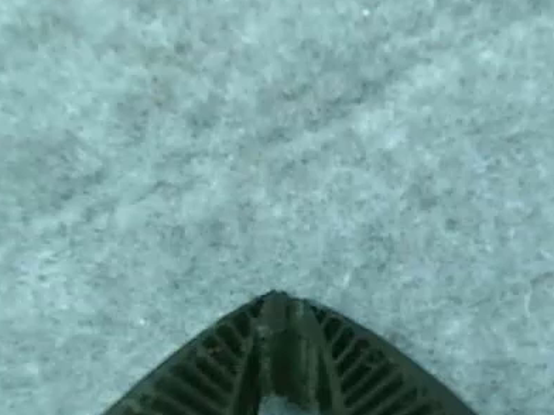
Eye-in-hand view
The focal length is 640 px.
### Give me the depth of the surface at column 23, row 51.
Around 121 millimetres

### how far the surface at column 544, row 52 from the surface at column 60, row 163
Around 89 millimetres

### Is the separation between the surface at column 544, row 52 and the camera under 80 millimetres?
No

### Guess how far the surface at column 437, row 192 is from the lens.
Around 110 millimetres

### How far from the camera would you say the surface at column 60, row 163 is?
Around 123 millimetres

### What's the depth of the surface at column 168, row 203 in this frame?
Around 120 millimetres

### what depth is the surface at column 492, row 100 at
Around 106 millimetres

